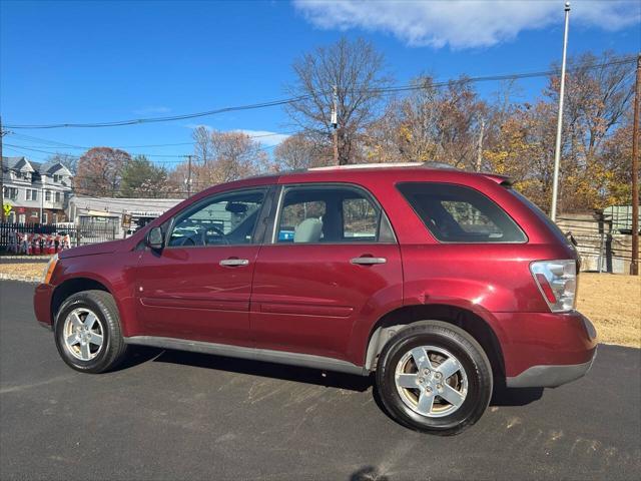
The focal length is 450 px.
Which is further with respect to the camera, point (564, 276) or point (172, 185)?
point (172, 185)

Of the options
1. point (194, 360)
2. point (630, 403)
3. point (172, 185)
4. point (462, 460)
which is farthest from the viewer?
point (172, 185)

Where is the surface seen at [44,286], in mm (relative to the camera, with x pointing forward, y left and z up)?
(4480, 2738, -452)

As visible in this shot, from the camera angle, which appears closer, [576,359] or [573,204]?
[576,359]

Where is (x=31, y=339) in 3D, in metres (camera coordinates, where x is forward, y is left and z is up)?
(5.62, 3.59, -1.23)

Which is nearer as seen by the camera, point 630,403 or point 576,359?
point 576,359

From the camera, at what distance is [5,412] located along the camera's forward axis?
3.49 metres

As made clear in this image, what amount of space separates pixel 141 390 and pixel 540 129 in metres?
29.1

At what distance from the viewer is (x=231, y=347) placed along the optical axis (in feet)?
12.2

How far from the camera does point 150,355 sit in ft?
16.0

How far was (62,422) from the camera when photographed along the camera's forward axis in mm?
3328

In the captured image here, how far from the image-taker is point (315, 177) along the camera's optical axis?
3.72 meters

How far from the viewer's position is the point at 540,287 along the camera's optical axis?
2.91 meters

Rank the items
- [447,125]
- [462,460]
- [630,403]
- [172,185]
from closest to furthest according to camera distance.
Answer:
[462,460] < [630,403] < [447,125] < [172,185]

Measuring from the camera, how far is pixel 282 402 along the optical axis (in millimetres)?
3689

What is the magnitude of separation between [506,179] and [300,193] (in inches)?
62.9

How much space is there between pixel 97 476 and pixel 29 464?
0.49m

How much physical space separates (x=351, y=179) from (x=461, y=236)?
3.15 ft

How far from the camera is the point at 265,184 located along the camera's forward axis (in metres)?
3.86

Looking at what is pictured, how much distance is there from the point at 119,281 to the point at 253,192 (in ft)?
4.84

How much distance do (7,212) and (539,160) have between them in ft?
133

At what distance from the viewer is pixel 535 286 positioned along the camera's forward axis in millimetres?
2908

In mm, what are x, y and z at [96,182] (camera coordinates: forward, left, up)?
(75750, 37547, 9660)
